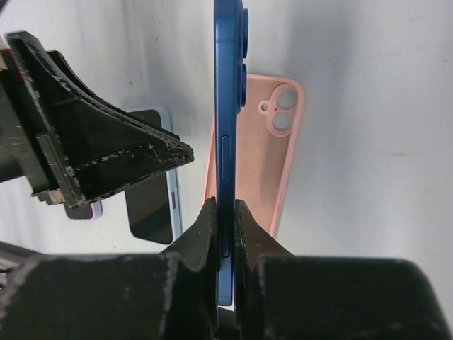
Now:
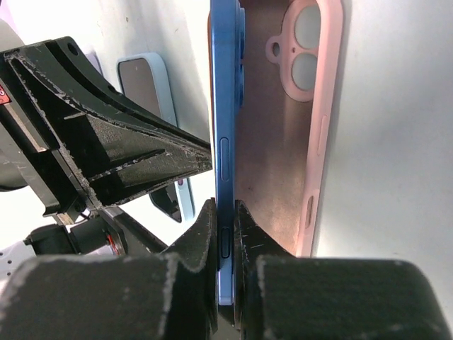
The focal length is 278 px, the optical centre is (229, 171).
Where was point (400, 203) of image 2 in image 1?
[340, 187]
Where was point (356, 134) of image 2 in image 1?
[314, 153]
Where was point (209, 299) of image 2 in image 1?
on the gripper
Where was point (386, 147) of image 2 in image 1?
[330, 157]
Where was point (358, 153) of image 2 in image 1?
[316, 163]
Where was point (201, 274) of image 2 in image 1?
on the gripper
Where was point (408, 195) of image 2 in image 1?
[343, 181]
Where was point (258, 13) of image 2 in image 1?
[254, 89]
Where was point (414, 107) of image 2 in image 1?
[341, 136]
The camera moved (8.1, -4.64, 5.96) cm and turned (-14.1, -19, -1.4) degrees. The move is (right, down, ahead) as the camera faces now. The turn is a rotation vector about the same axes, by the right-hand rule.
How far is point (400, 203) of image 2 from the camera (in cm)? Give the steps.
Match in image 1: (340, 187)
Lens distortion: small
Corrected for the turn = (340, 187) rotated by (14.1, 19, 1.4) degrees = (473, 118)
Parallax in y = 118 − 203 = -85 px
Pixels from centre = 118 − 171 = -53 px
Depth = (focal length × move down − pixels from centre × move ahead) ÷ parallax = (278 × (-4.64) − (-53) × 5.96) ÷ (-85) = (-1289.92 − (-315.88)) ÷ (-85) = -974.04 ÷ (-85) = 11.5 cm
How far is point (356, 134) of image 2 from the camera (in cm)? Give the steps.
Match in image 1: (314, 153)
Lens distortion: small
Corrected for the turn = (314, 153) rotated by (14.1, 19, 1.4) degrees = (441, 75)
Parallax in x = 441 − 356 = 85 px
Pixels from centre = 441 − 229 = 212 px
Depth = (focal length × move right − pixels from centre × move ahead) ÷ parallax = (278 × 8.1 − 212 × 5.96) ÷ 85 = (2251.8 − 1263.52) ÷ 85 = 988.28 ÷ 85 = 11.6 cm
